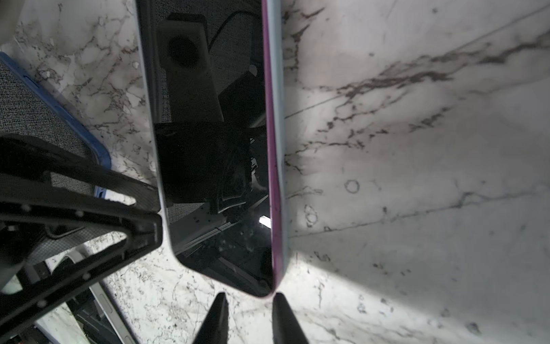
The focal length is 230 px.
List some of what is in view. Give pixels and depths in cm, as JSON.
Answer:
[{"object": "blue-edged phone", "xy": [39, 110], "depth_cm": 15.5}]

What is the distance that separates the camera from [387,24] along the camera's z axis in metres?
0.083

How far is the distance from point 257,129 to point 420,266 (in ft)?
0.274

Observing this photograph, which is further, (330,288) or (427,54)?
(330,288)

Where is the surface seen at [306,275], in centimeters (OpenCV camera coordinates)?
(1.5, 4.8, 11.4)

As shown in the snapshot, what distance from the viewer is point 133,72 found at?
12.7 centimetres

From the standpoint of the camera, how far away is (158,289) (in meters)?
0.162

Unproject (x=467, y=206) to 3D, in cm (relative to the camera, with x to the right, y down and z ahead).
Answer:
(6.5, 1.1, 8.6)

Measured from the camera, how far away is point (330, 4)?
87mm

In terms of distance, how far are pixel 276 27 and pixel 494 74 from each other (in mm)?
71

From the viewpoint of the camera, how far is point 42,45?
15.3 centimetres

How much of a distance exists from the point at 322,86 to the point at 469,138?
2.00 inches

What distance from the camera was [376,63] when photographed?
8.6cm

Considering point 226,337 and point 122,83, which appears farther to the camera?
point 122,83

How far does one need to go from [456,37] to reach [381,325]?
4.21 inches

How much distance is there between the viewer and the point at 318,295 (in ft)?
0.374

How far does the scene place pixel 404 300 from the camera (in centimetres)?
10.0

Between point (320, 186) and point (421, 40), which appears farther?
point (320, 186)
